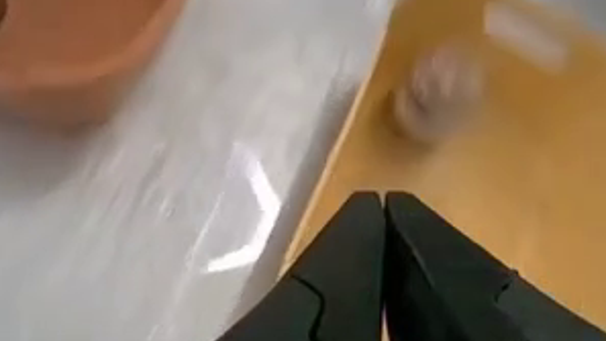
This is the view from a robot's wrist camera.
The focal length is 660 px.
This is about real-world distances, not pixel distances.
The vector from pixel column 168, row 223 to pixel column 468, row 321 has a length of 25.9 cm.
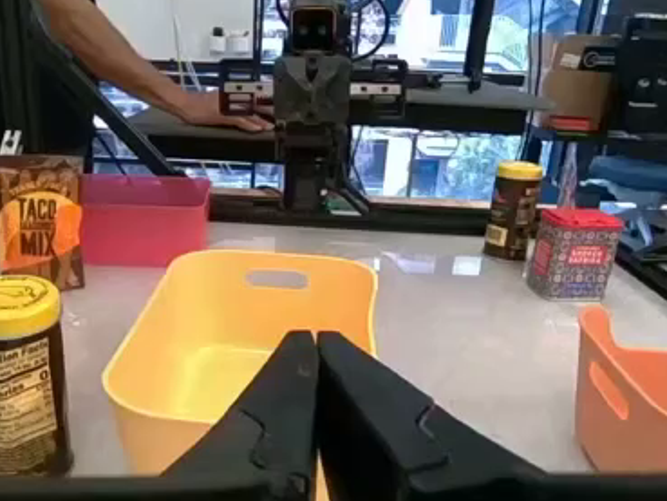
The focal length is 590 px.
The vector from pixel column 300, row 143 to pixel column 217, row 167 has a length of 43.7 cm.
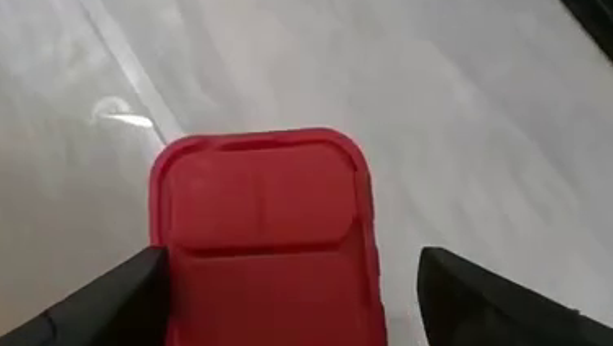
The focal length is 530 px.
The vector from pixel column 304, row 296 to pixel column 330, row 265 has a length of 0.8 cm.
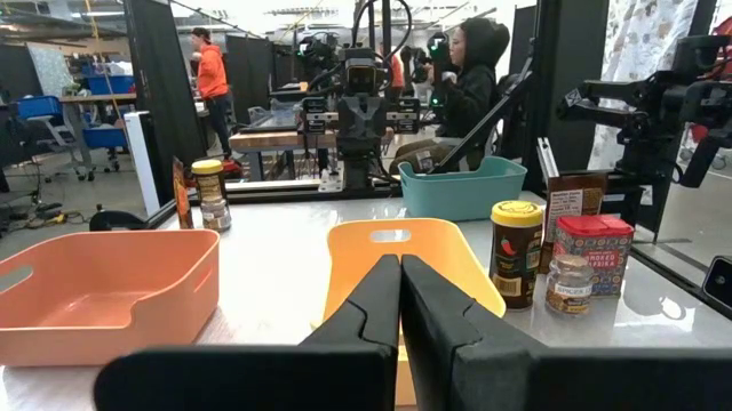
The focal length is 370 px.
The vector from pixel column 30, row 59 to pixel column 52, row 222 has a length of 163.9 cm.
